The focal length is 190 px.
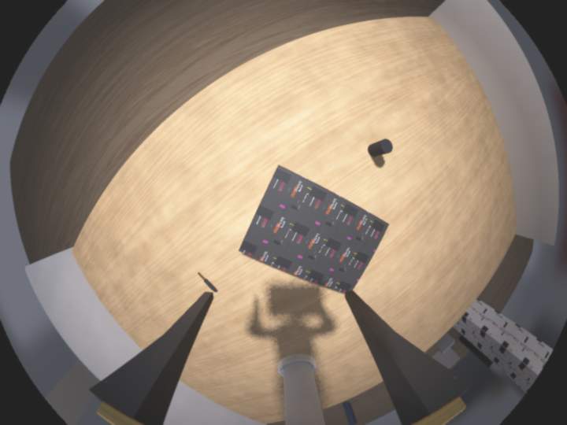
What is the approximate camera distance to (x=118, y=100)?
873 mm

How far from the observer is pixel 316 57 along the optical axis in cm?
25.6

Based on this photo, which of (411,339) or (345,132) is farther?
(411,339)

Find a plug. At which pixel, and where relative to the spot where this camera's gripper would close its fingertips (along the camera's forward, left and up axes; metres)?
(208, 283), offset (0.188, 0.129, -0.072)

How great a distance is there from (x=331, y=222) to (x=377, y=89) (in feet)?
0.874

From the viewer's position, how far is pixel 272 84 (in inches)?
10.31

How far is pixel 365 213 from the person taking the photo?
0.270m

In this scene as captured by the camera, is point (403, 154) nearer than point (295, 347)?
Yes

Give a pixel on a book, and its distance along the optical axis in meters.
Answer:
[313, 232], 0.269 meters

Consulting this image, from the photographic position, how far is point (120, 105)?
88.3cm

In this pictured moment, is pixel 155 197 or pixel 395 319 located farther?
pixel 395 319

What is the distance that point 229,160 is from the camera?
10.90 inches

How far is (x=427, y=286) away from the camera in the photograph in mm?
334

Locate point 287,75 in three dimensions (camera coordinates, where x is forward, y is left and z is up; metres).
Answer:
(0.260, -0.006, 0.233)

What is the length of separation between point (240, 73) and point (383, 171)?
30.1 cm

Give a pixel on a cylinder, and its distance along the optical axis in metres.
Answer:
[380,148], 0.244 metres

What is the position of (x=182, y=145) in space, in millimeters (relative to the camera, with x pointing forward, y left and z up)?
(269, 168, 111)

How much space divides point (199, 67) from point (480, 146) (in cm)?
148.1

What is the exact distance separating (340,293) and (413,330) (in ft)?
0.988

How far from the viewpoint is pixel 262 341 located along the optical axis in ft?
1.074
